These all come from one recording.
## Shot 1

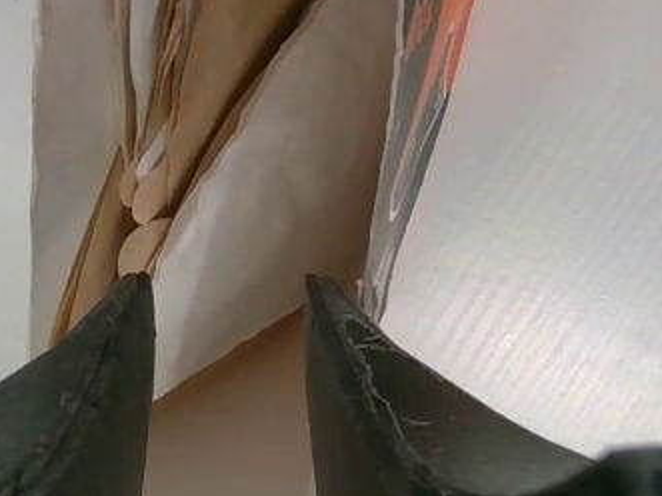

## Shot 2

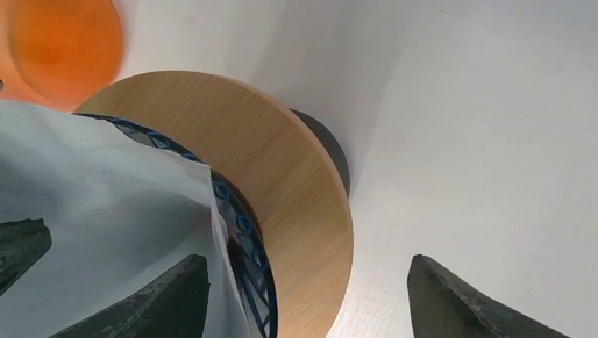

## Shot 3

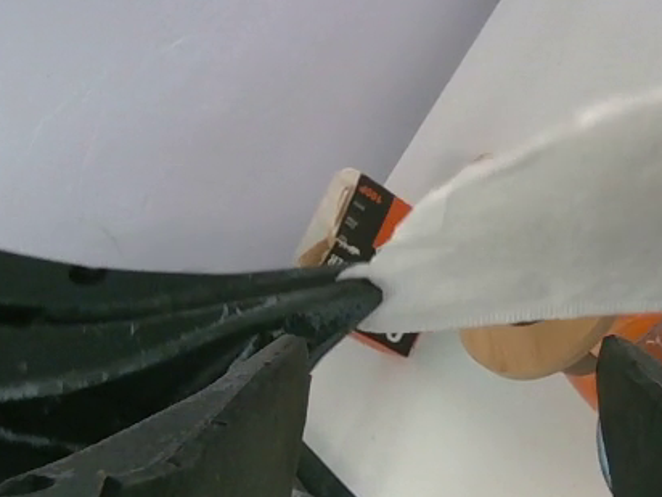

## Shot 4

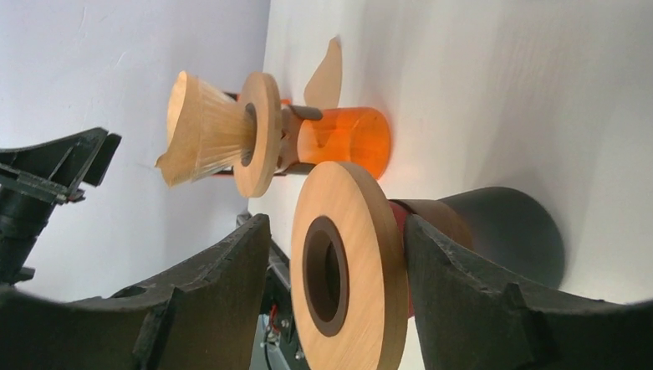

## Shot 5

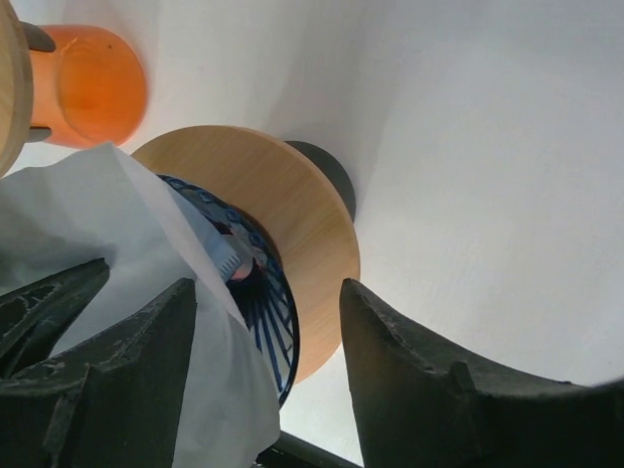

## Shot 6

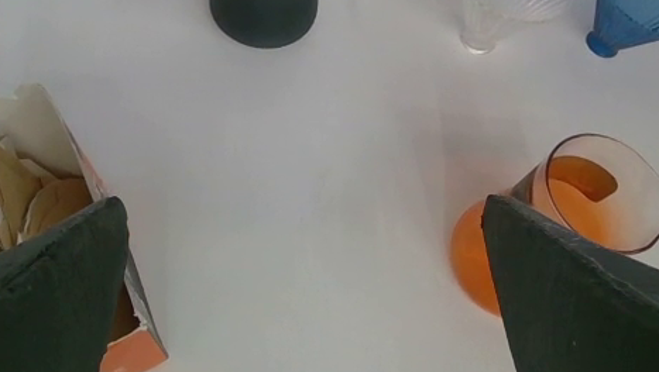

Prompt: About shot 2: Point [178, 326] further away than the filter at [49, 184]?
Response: no

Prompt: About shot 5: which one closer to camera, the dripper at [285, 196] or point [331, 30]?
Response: the dripper at [285, 196]

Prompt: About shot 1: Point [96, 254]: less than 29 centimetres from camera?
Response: yes

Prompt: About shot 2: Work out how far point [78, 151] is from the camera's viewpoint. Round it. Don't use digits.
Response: thirteen centimetres

